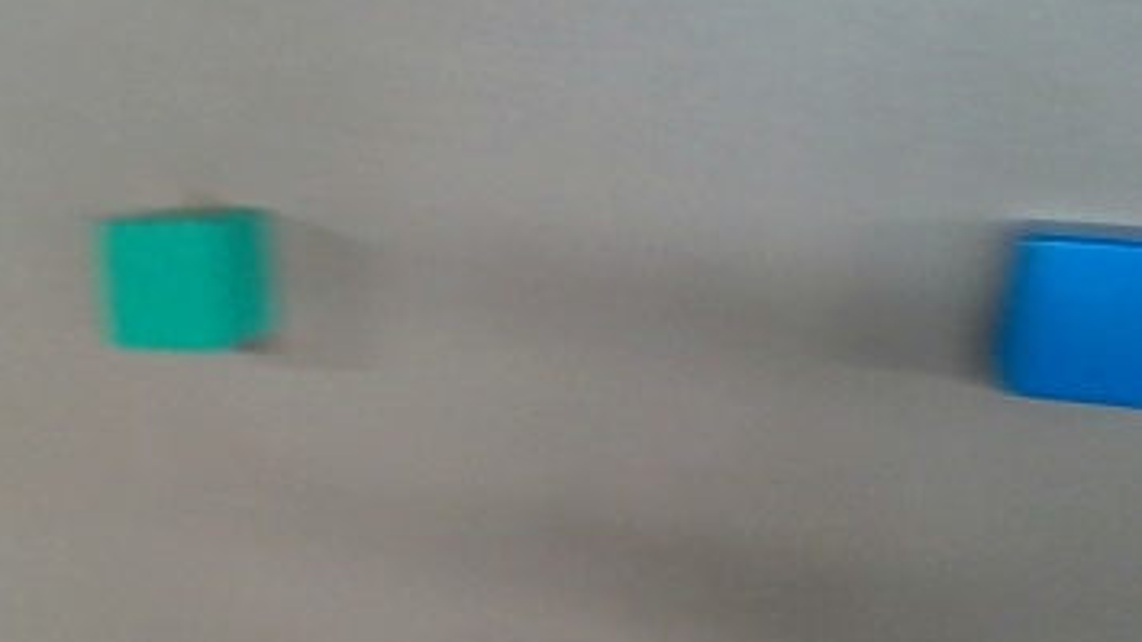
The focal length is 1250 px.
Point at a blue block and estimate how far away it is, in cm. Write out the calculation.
Position in the image: (1108, 311)
Opposite edges: (1094, 400), (1122, 234)
Apparent size = √((1122 − 1094)² + (400 − 234)²) = 168 px
True size ≈ 5.0 cm
Distance from the camera = focal length × true size ÷ apparent size = 1250 × 5.0 ÷ 168 = 37.2 cm
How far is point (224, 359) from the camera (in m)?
0.521
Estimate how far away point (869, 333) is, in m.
0.437
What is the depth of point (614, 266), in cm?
45.9
